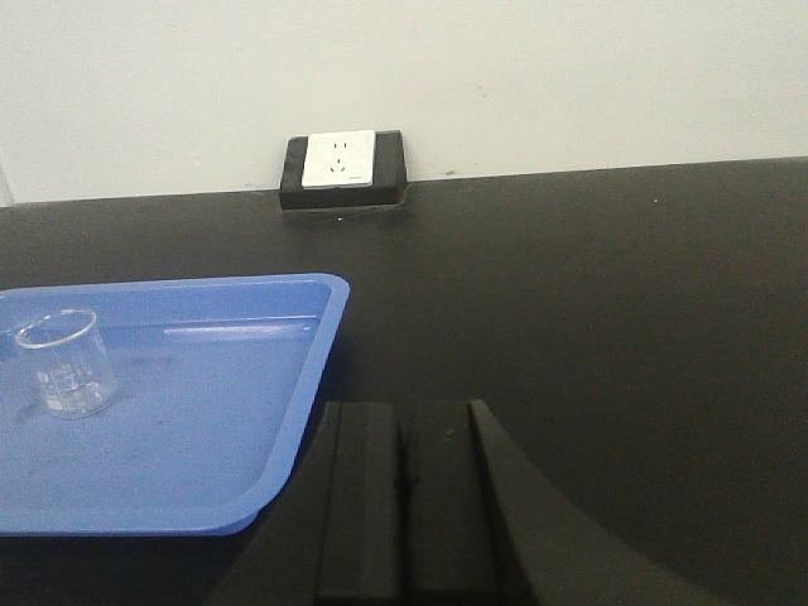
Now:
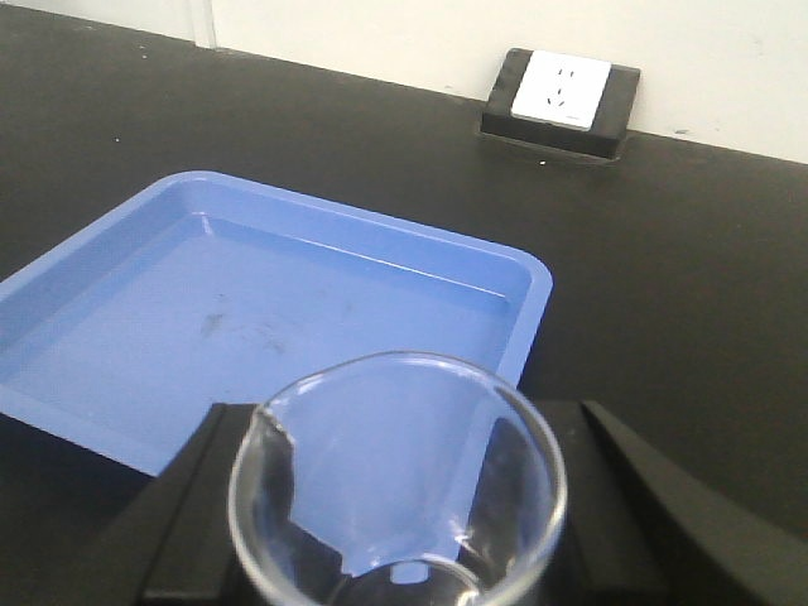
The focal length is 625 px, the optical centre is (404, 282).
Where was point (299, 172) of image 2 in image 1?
[109, 277]
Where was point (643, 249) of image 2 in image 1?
[431, 257]
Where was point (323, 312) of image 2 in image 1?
[143, 374]
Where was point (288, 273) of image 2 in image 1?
[104, 353]
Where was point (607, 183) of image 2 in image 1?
[396, 221]
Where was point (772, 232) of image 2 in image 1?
[531, 222]
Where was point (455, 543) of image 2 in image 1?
moved
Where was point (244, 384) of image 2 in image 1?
[66, 451]
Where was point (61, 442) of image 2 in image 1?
out of view
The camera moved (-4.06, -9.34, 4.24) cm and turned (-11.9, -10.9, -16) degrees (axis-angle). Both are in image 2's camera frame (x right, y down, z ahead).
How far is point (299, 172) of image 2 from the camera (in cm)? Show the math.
Match in image 1: (109, 277)
Lens distortion: small
Without the rotation = (109, 277) rotated by (11.9, 10.9, 16) degrees = (265, 88)
Shift in y = 88 - 172 = -84 px
Pixels from centre = 88 - 282 = -194 px
Depth = (focal length * move down - pixels from centre * move ahead) / shift = (625 * (-9.34) - (-194) * 4.24) / (-84) = (-5837.5 - (-822.56)) / (-84) = -5014.94 / (-84) = 59.7 cm
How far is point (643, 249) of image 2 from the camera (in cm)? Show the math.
Match in image 1: (431, 257)
Lens distortion: small
Without the rotation = (431, 257) rotated by (11.9, 10.9, 16) degrees = (579, 149)
Shift in y = 149 - 249 = -100 px
Pixels from centre = 149 - 282 = -133 px
Depth = (focal length * move down - pixels from centre * move ahead) / shift = (625 * (-9.34) - (-133) * 4.24) / (-100) = (-5837.5 - (-563.92)) / (-100) = -5273.58 / (-100) = 52.7 cm
